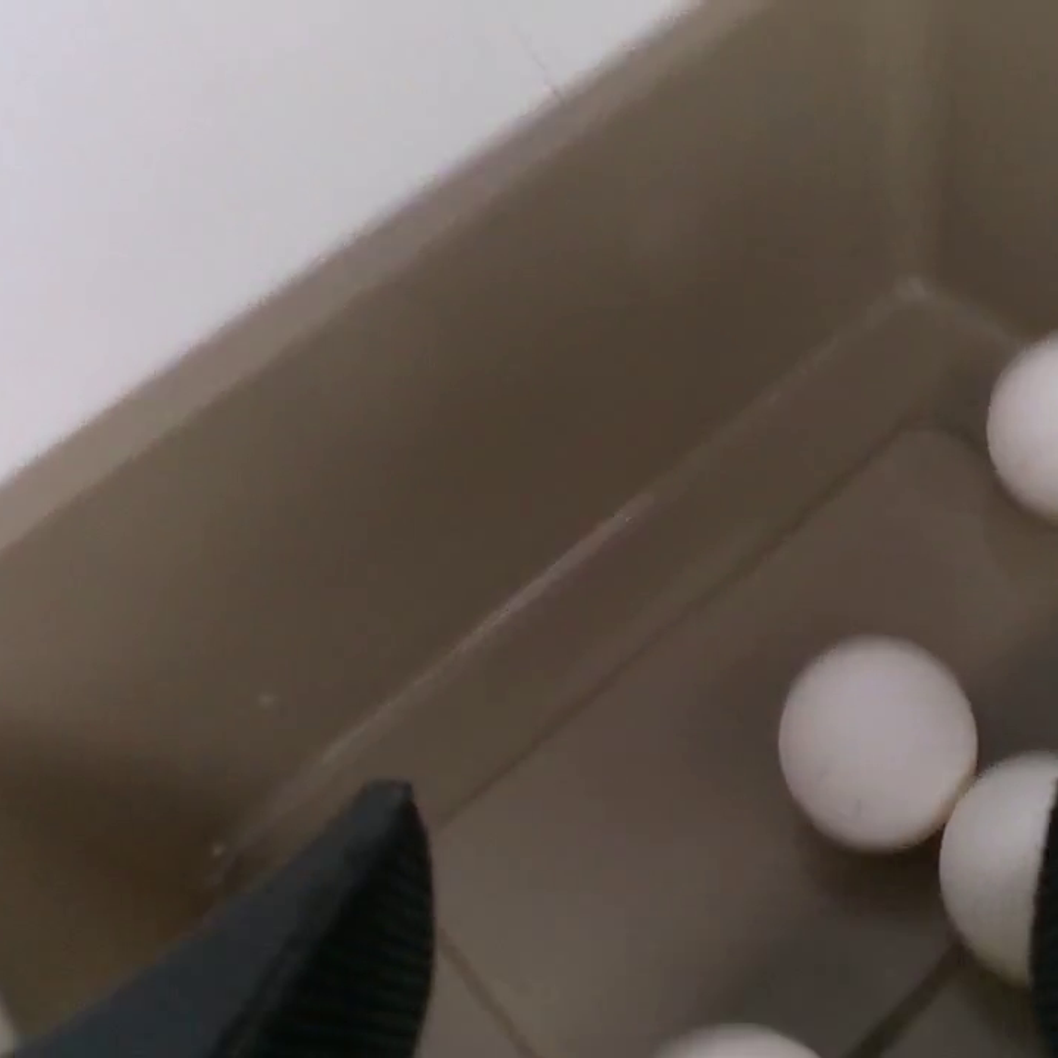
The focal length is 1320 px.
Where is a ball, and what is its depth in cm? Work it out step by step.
Pixel: (876, 739)
Edge pixels: (821, 831), (928, 653)
Size in the image = √((928 - 821)² + (831 - 653)²) = 208 px
Real size ≈ 4.0 cm
Distance = focal length · real size / size in the image = 1320 · 4.0 / 208 = 25.4 cm
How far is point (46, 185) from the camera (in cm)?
23.8
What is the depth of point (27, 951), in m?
0.203
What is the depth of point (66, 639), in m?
0.257
